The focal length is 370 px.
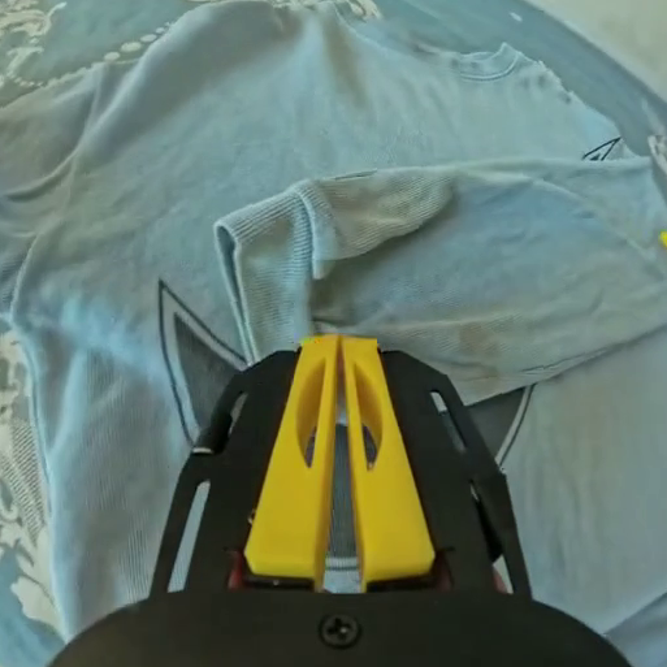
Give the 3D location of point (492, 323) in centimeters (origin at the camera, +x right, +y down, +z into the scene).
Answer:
(13.1, -1.0, 28.3)

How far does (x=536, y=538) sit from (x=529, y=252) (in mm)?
254

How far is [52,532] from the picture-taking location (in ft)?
0.553

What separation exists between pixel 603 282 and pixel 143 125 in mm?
460

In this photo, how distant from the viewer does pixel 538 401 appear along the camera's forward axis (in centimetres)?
27.5

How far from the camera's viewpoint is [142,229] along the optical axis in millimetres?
239

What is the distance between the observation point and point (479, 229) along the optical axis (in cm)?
30.2

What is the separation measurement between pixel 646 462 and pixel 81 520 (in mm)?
499

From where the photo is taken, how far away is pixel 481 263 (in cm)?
29.6

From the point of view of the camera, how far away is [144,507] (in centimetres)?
19.5

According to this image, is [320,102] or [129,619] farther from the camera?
[320,102]

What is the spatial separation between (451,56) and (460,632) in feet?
1.792

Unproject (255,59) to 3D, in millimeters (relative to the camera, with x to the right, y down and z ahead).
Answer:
(-79, -275, 303)

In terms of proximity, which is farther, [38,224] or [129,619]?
[38,224]

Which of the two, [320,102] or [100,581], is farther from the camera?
[320,102]

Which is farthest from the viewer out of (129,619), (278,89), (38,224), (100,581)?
(278,89)

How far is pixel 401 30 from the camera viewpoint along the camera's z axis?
1.205 ft

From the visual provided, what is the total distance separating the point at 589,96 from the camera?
1.531 feet

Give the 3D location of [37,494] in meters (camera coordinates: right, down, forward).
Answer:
(-0.196, 0.102, 0.177)

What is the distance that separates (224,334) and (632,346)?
1.286ft

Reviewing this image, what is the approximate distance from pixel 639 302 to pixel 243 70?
1.583 ft

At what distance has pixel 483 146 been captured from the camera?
1.130 ft

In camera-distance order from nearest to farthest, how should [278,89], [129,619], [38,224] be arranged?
[129,619] < [38,224] < [278,89]
